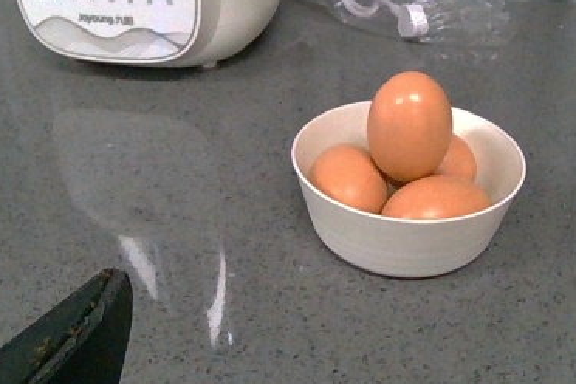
Say right or left: which way should the smooth orange-brown egg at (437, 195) move to be centred horizontally in this photo?
Answer:
left
Please say which way the white bowl at (397, 248) must be moved horizontally for it to be centred in this photo.
Answer:
left
